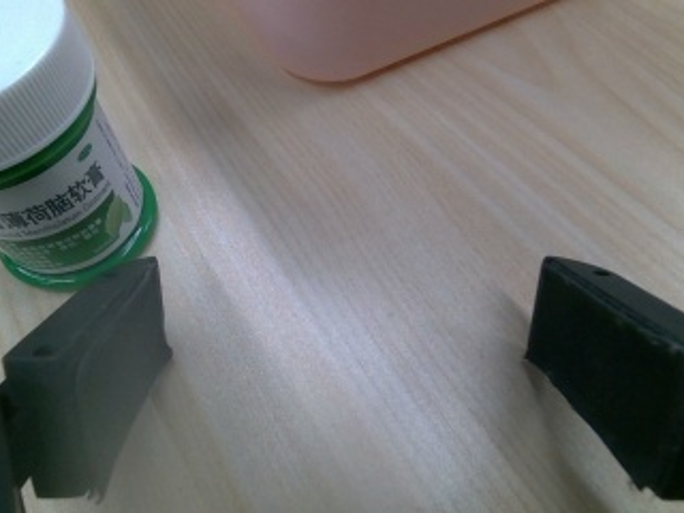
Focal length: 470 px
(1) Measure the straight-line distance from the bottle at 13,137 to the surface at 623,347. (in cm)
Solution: 9.5 centimetres or so.
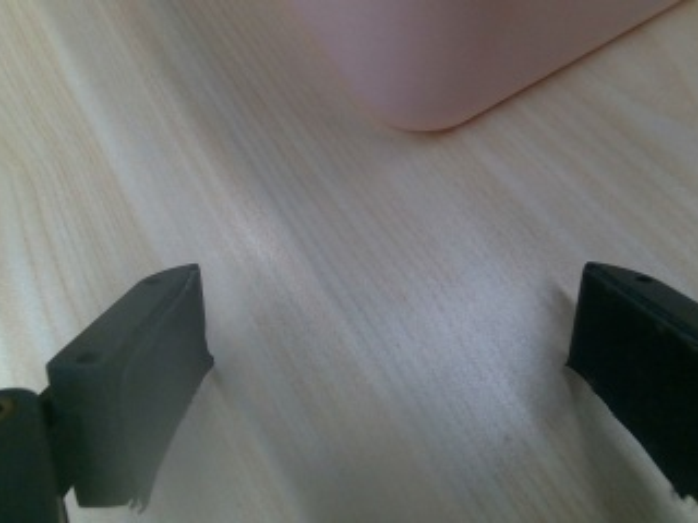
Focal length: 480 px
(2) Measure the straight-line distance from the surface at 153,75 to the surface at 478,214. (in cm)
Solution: 9.9 centimetres or so.
